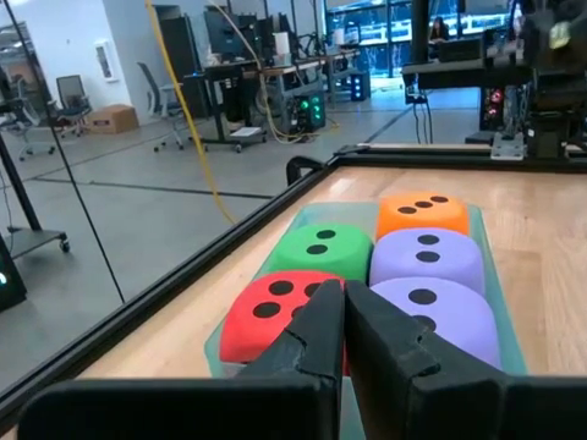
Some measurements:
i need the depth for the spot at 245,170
approximately 146.5 in
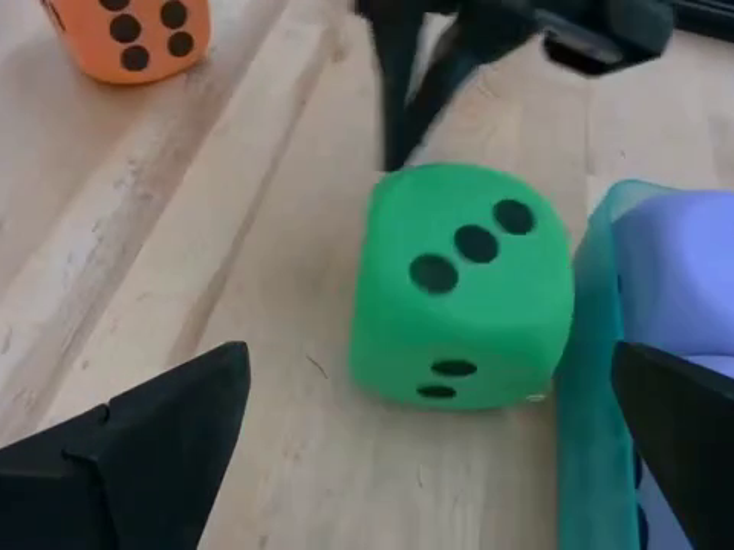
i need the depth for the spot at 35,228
approximately 9.9 in
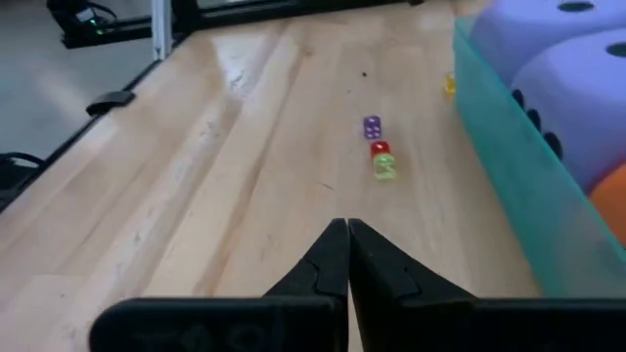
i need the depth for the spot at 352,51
approximately 15.1 in
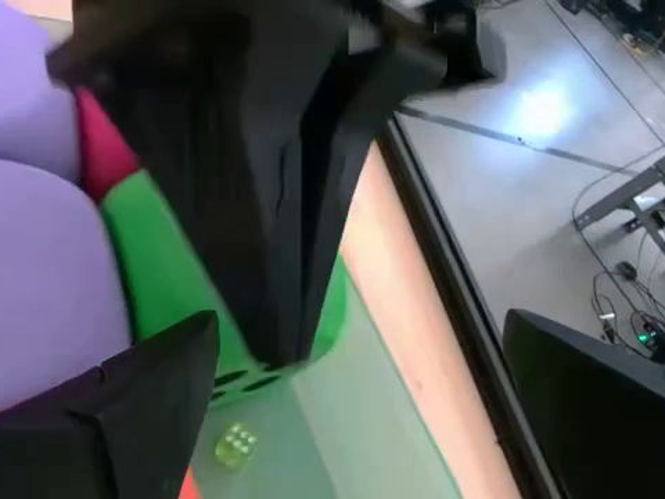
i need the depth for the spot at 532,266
approximately 77.5 in
